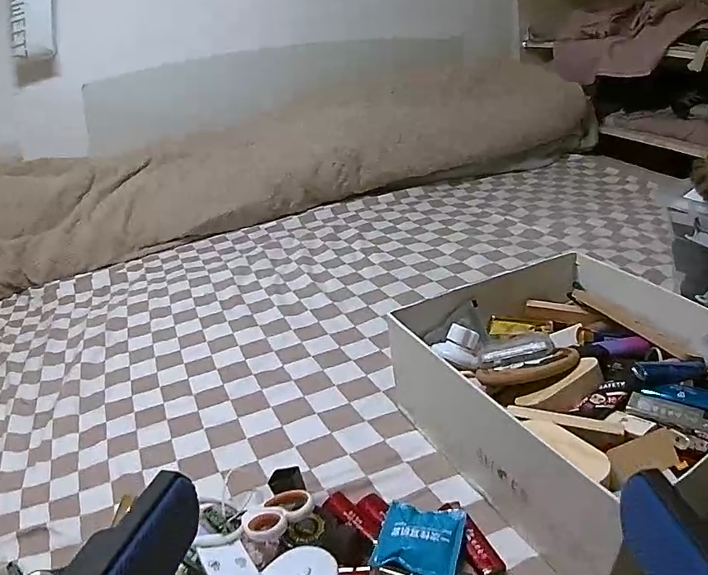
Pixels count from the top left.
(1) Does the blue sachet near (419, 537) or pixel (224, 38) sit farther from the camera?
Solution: Pixel (224, 38).
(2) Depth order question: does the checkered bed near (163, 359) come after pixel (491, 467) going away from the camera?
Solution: Yes.
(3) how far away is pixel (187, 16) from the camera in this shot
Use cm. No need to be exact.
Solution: 117 centimetres.
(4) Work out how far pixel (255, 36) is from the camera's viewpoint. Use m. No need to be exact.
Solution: 1.27 metres.
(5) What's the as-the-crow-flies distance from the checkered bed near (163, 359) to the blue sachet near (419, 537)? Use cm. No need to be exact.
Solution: 45 centimetres.
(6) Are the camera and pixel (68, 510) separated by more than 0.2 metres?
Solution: Yes.
